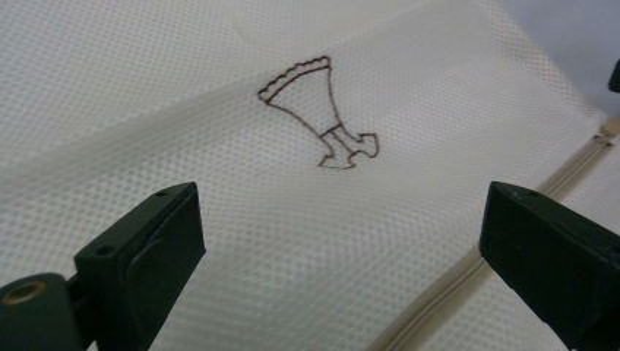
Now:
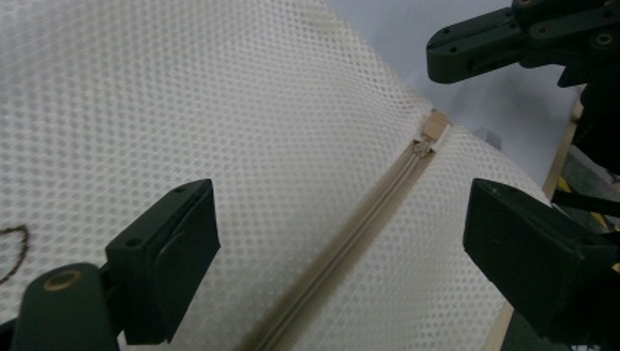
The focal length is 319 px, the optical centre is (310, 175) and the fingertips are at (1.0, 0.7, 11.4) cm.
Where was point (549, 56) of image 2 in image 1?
out of view
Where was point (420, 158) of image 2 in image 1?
[603, 147]
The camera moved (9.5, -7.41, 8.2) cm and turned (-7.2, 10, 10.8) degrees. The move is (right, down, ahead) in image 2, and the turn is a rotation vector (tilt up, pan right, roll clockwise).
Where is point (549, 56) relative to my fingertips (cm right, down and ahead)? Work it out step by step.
Match in image 1: out of view, so can't triangulate
Estimated depth ~ 15.4 cm
Right of the camera ~ 11.7 cm
Down from the camera ~ -5.8 cm
Offset = (right, down, depth) - fingertips = (11.7, -5.8, 15.4) - (1.0, 0.7, 11.4) = (10.7, -6.5, 4.0) cm
Would the fingertips close on that exact spot? no
